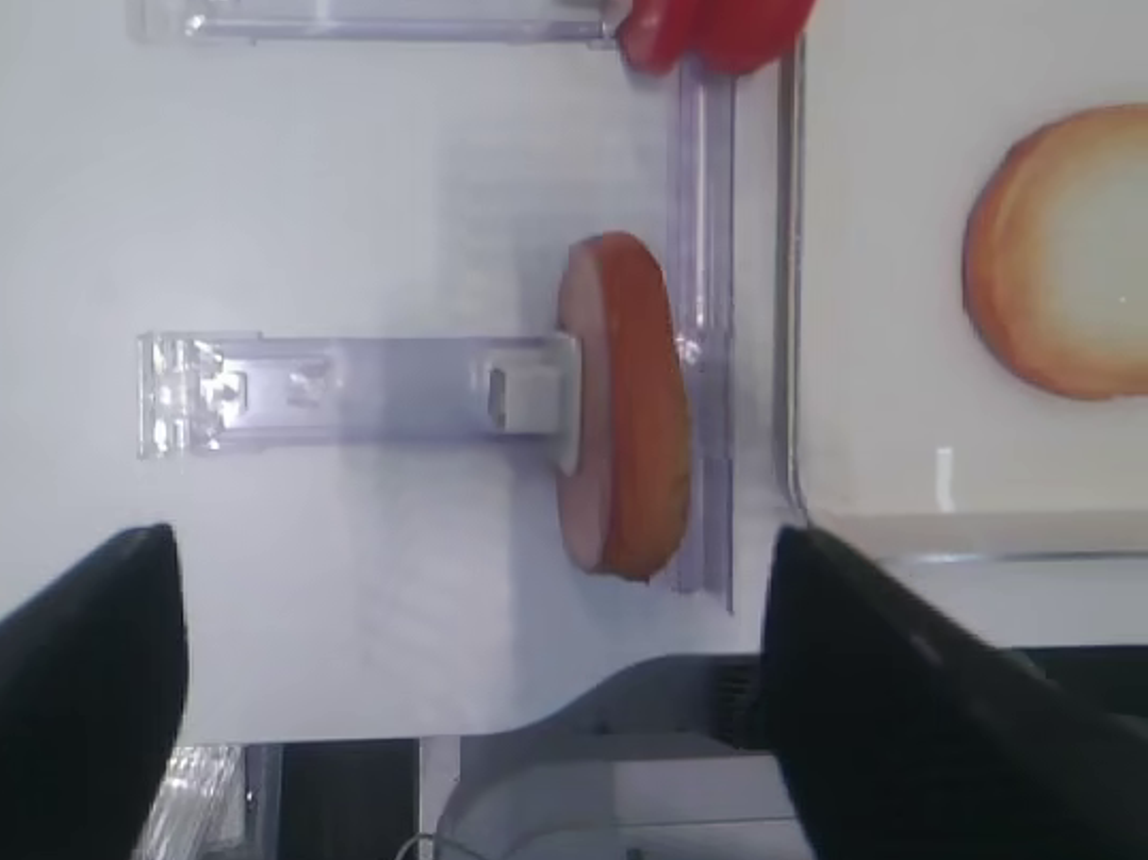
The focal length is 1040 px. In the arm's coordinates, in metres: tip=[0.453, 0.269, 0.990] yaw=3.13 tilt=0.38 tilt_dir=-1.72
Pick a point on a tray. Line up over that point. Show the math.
Tray: pixel (980, 11)
Spot straight below the gripper: (430, 413)
Gap right in the picture ≈ 0.180 m
Gap up in the picture ≈ 0.129 m
Picture right, in the arm's axes = (cos(yaw), sin(yaw)) = (cos(3.13), sin(3.13)) = (-1.000, 0.012)
Picture up, in the arm's axes = (-sin(yaw), cos(yaw)) = (-0.012, -1.000)
Move = gap right × picture right + gap up × picture up = 0.180 × (-1.000, 0.012) + 0.129 × (-0.012, -1.000) = (-0.182, -0.127) m
Goal = tip + move = (0.453, 0.269) + (-0.182, -0.127) = (0.271, 0.142) m
Length of the move = √((-0.182)² + (-0.127)²) = 0.222 m
Lined up before the move (within 0.02 m)? 0.222 ≥ 0.02, so no
